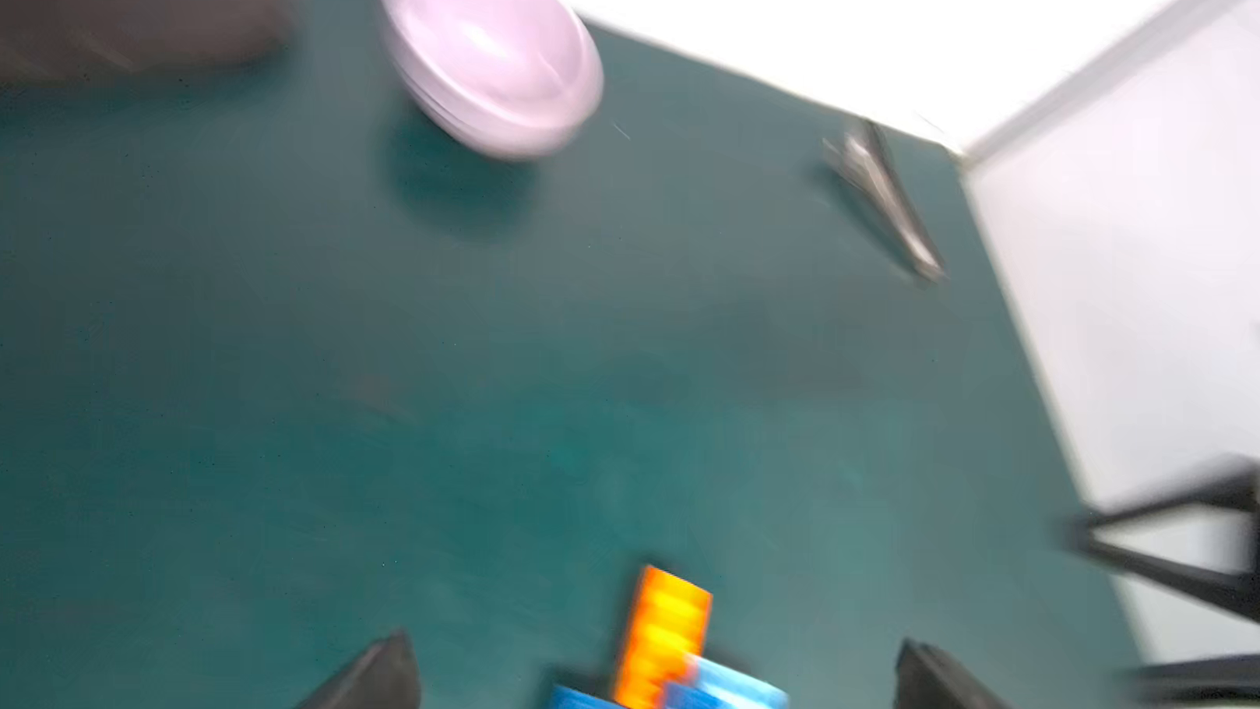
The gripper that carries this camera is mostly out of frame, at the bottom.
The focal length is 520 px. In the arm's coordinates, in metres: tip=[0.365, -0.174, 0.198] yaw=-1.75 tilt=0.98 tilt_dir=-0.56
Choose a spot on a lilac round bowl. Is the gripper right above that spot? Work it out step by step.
Lilac round bowl: pixel (490, 47)
Going straight down, the gripper lands at: (468, 648)
Error right in the image ≈ -0.036 m (as if seen from straight overhead; perspective puts the point's pixel right of the landing spot)
Error up in the image ≈ 0.342 m
Image right, in the arm's axes = (cos(yaw), sin(yaw)) = (cos(-1.75), sin(-1.75)) = (-0.178, -0.984)
Image up, in the arm's axes = (-sin(yaw), cos(yaw)) = (0.984, -0.178)
Move = error right × image right + error up × image up = -0.036 × (-0.178, -0.984) + 0.342 × (0.984, -0.178) = (0.343, -0.025) m
Target = tip + move = (0.365, -0.174) + (0.343, -0.025) = (0.708, -0.199) m
Distance to move = √(0.343² + (-0.025)²) = 0.344 m
Lined up (within 0.02 m)? 0.344 ≥ 0.02, so no
